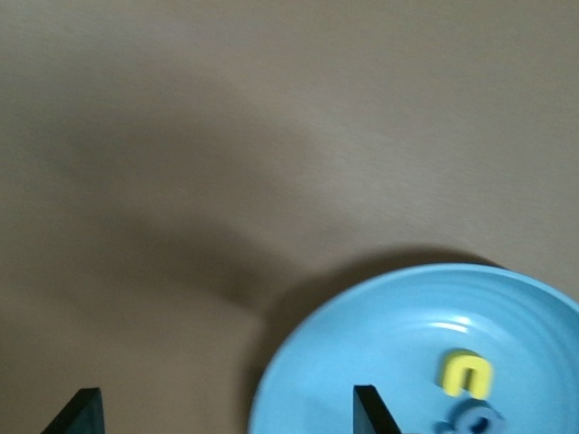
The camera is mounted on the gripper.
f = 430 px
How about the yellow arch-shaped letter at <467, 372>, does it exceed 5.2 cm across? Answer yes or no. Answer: no
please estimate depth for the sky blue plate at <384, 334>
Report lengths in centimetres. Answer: The depth is 23 cm.
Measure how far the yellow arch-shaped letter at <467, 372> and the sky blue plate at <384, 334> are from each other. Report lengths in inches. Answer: I get 2 in.
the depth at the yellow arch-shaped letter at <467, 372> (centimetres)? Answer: Close to 23 cm.
